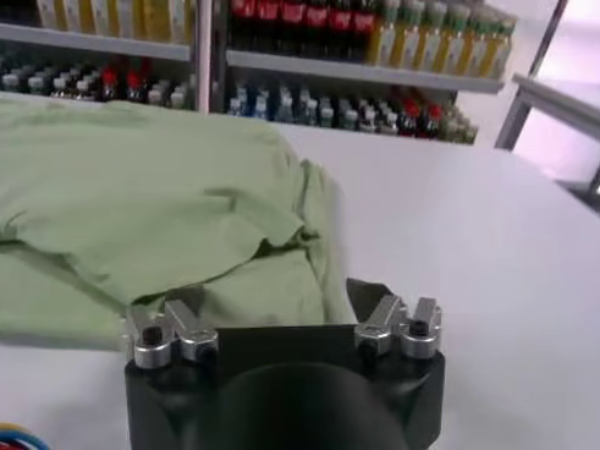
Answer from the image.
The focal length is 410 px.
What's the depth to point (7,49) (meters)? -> Approximately 1.350 meters.
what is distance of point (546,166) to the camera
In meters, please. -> Approximately 2.179 meters.
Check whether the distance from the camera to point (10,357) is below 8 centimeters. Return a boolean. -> False
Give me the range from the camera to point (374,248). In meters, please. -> Approximately 0.305 meters.
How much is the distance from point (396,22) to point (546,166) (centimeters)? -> Approximately 143.5 centimeters.
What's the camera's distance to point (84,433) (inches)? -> Approximately 6.3 inches.
